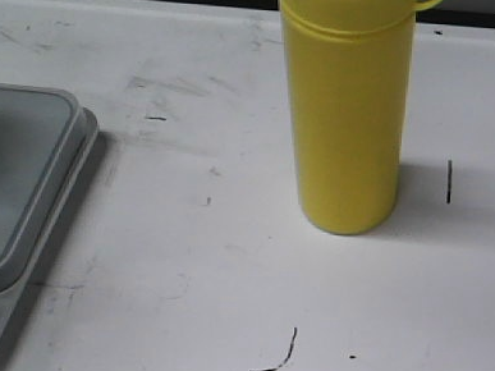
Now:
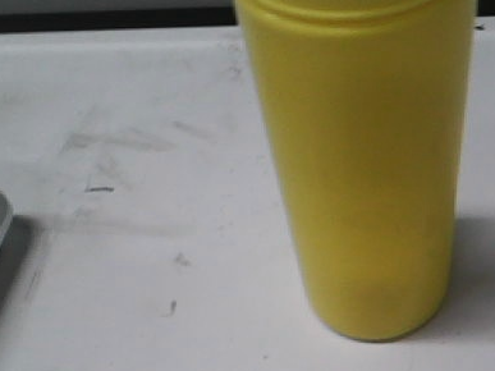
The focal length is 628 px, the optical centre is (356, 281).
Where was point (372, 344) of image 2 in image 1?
[340, 236]
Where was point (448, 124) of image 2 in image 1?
[396, 94]
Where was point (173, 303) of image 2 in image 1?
[209, 199]
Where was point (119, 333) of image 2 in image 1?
[171, 214]
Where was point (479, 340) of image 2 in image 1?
[408, 240]
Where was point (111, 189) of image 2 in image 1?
[164, 119]
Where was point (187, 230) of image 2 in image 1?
[218, 153]
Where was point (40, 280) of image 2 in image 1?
[115, 175]
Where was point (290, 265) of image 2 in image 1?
[289, 182]
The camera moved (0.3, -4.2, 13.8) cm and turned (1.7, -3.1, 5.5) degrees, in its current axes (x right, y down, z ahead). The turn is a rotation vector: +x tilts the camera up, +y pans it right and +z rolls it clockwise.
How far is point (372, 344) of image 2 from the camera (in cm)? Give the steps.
Same point in image 1: (340, 236)
Lens distortion: small
Corrected for the turn = (340, 236) rotated by (-1.7, 3.1, -5.5) degrees = (371, 255)
Disparity in y = 255 − 344 = -89 px
Pixels from centre = 255 − 281 = -26 px
Depth = (focal length × move down − pixels from centre × move ahead) ÷ disparity = (628 × (-4.2) − (-26) × 13.8) ÷ (-89) = (-2637.6 − (-358.8)) ÷ (-89) = -2278.8 ÷ (-89) = 25.6 cm
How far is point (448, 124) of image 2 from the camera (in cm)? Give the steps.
Same point in image 1: (396, 94)
Lens distortion: small
Corrected for the turn = (396, 94) rotated by (-1.7, 3.1, -5.5) degrees = (413, 109)
Disparity in x = 413 − 448 = -35 px
Pixels from centre = 413 − 356 = 57 px
Depth = (focal length × move right − pixels from centre × move ahead) ÷ disparity = (628 × 0.3 − 57 × 13.8) ÷ (-35) = (188.4 − 786.6) ÷ (-35) = -598.2 ÷ (-35) = 17.1 cm
